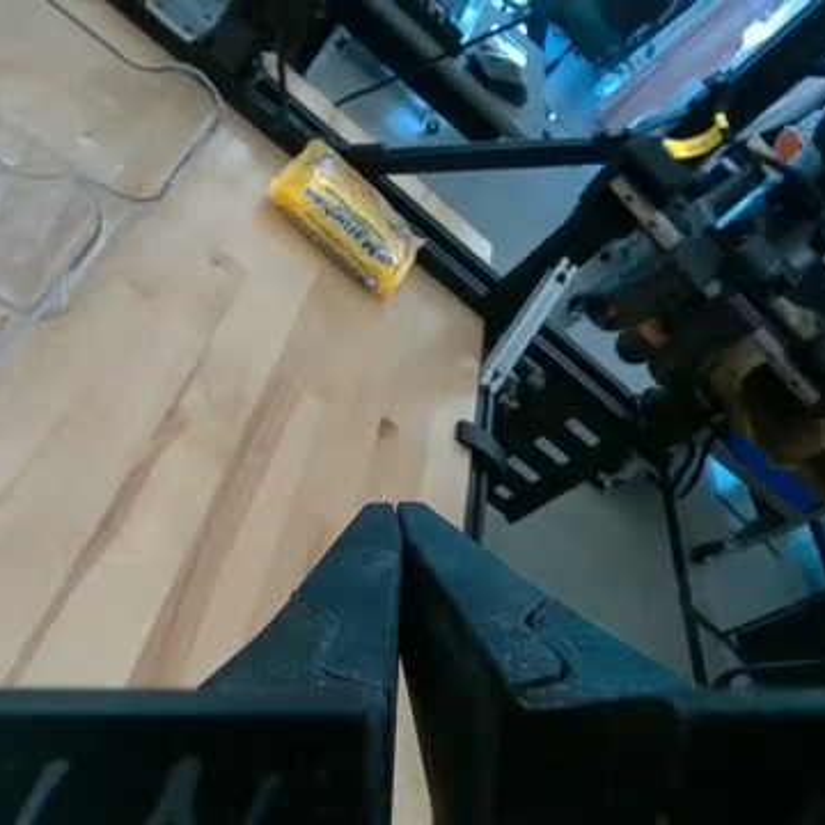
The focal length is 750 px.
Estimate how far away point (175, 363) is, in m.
0.465
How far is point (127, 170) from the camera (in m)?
0.543
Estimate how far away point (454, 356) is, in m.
0.696
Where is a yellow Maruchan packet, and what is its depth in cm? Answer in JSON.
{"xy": [342, 214], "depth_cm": 65.0}
